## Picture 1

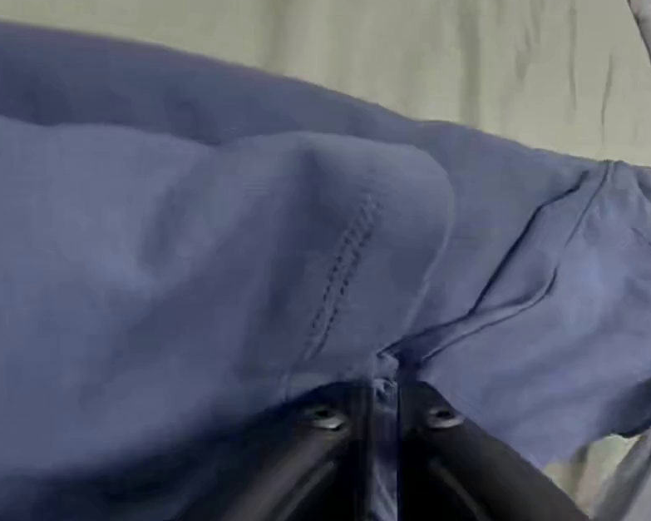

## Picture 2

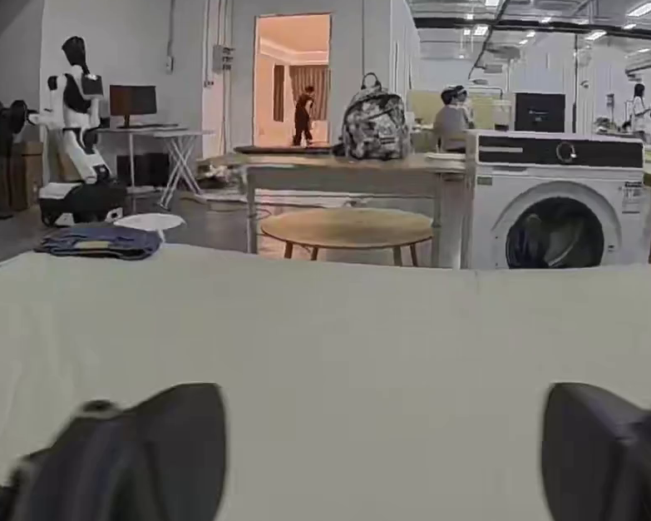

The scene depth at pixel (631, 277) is 89 centimeters.
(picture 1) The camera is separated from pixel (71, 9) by 9 centimeters.
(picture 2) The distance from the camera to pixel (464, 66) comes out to 786 centimeters.
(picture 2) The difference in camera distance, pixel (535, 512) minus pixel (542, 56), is -684 centimeters.
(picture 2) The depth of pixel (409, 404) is 54 centimeters.
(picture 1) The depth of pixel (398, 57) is 16 centimeters.
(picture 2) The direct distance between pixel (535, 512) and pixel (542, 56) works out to 862 centimeters.
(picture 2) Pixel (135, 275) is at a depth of 92 centimeters.
